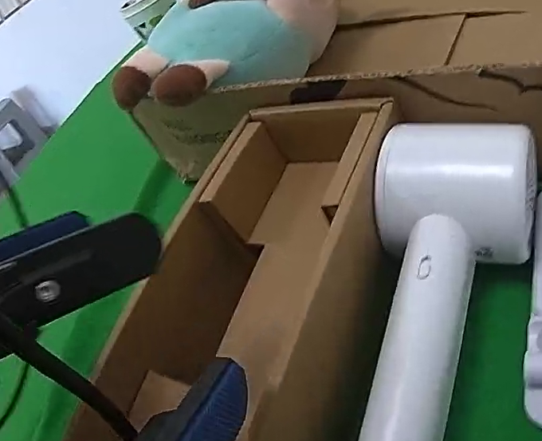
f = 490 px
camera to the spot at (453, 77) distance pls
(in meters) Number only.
0.200
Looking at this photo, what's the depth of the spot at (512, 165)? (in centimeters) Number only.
17.9
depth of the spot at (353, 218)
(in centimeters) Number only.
19.1
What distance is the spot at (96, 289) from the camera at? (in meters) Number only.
0.140
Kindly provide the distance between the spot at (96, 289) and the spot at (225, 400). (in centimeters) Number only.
5.6
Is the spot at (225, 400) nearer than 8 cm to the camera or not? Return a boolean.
false
